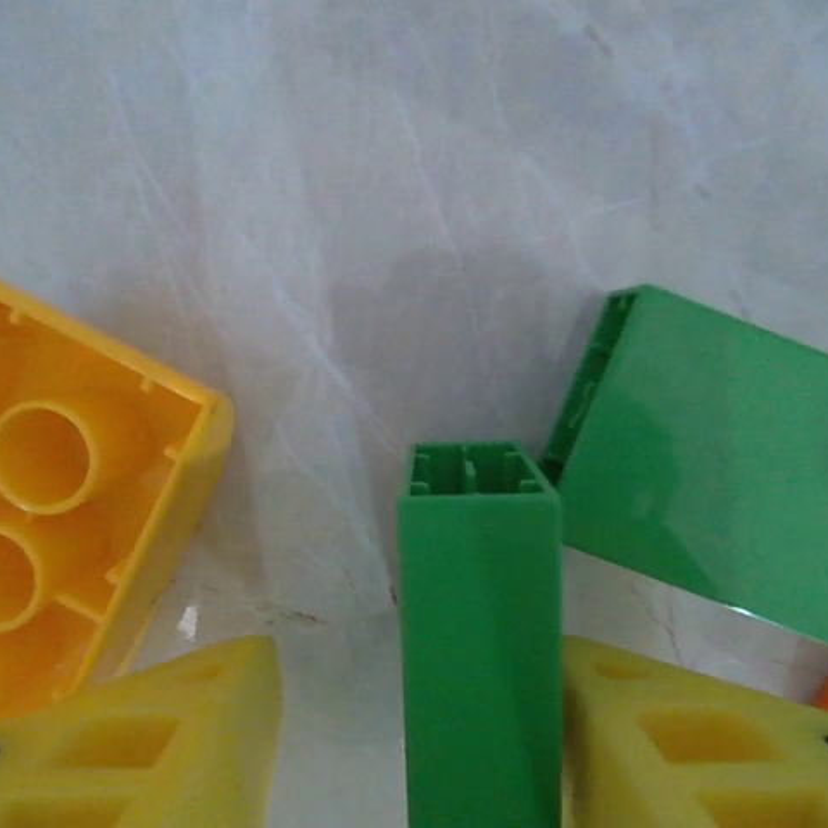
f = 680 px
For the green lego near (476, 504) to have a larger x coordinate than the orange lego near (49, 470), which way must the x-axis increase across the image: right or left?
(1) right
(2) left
1
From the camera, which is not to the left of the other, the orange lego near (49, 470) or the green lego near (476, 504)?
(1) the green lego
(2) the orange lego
1
